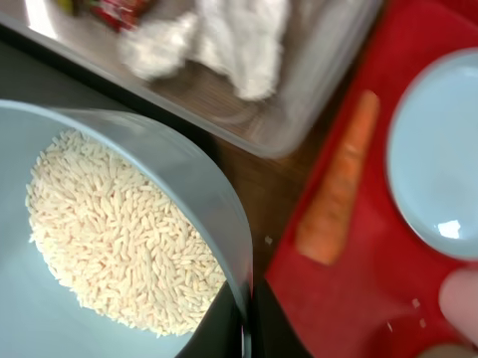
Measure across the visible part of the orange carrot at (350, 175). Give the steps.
True span ≈ 12.0 cm
Endpoints: (310, 258), (374, 128)
Span in pixels = √((374 - 310)² + (258 - 128)²) = 145 px
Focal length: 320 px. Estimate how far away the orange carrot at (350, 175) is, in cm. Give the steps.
Distance = focal length × true span / span in pixels = 320 × 12.0 / 145 = 26.5 cm
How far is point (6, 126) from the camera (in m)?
0.099
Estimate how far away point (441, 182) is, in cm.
30.0
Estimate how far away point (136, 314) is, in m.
0.128
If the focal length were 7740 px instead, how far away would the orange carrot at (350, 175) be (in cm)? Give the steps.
Distance = focal length × true span / span in pixels = 7740 × 12.0 / 145 = 640.6 cm
